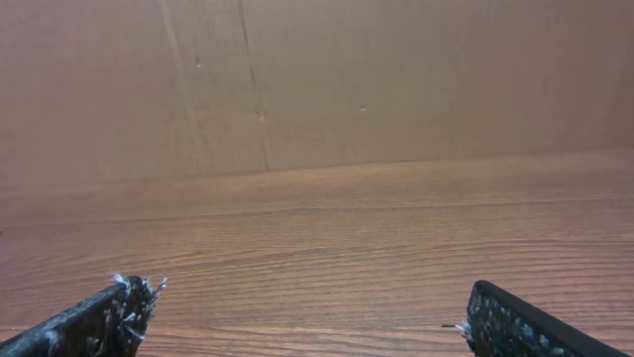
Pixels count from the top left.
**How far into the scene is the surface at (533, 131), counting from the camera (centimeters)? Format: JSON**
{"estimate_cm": 57.5}

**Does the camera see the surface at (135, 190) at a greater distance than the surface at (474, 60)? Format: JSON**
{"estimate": true}

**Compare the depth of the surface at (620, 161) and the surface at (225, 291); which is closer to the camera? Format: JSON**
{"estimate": "surface at (225, 291)"}

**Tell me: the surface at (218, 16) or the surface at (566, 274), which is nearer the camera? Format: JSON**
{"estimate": "surface at (566, 274)"}

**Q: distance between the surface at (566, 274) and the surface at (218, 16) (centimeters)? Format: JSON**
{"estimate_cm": 60.6}

